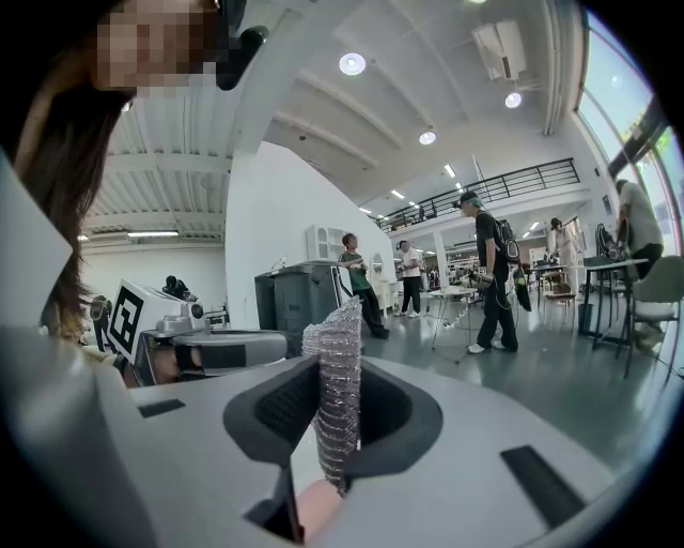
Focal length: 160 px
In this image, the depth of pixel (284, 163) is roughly 254.2 cm.
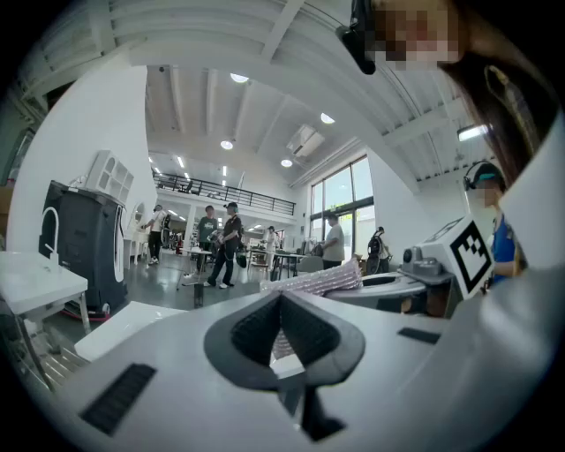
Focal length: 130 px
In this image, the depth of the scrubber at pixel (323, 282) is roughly 14.2 cm.
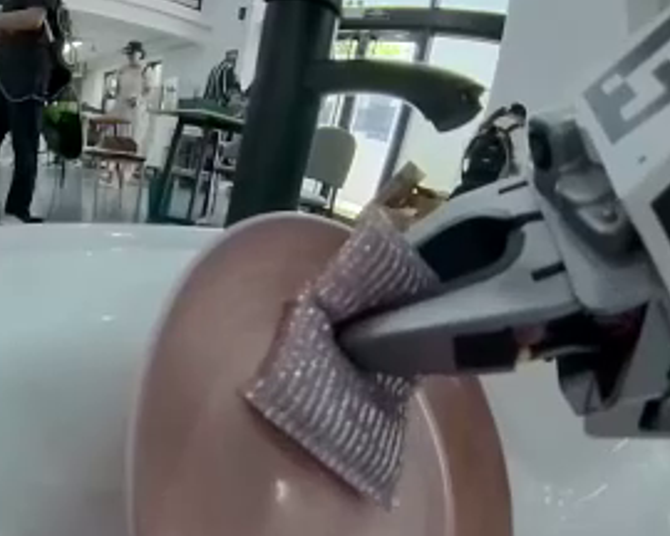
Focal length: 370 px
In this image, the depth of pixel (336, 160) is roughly 197.8 cm.
